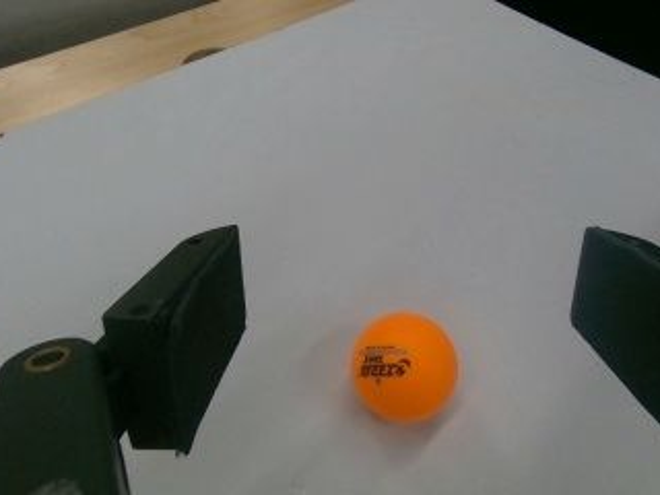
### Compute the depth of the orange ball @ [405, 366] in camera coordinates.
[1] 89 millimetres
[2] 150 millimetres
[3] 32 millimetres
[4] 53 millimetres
2

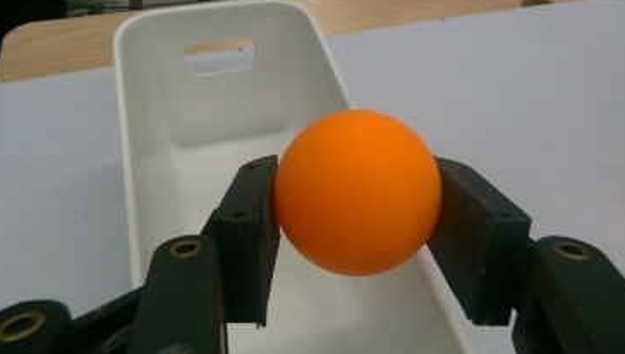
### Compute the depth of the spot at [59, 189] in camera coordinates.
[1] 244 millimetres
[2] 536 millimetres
1

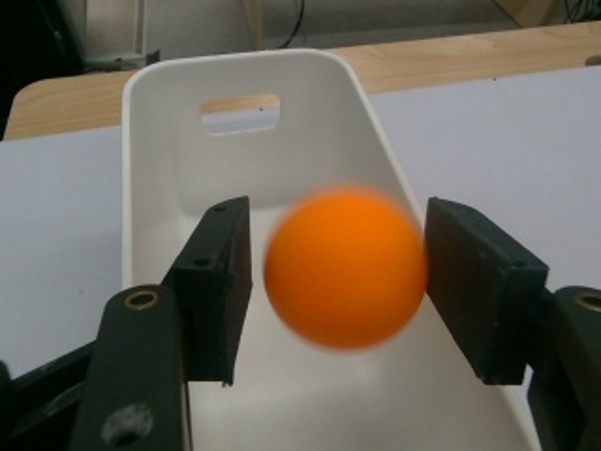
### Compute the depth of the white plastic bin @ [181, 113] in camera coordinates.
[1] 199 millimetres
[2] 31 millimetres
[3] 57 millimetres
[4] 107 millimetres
1

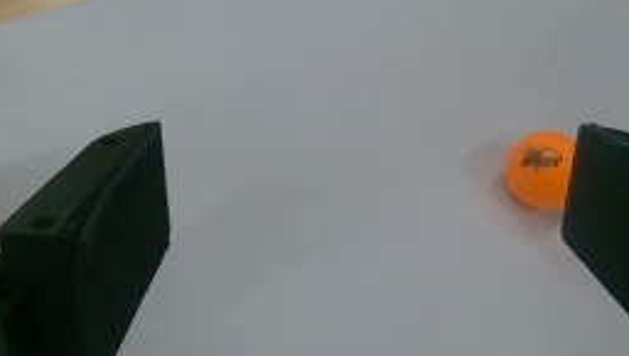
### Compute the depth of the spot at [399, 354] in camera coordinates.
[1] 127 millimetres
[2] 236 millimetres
2

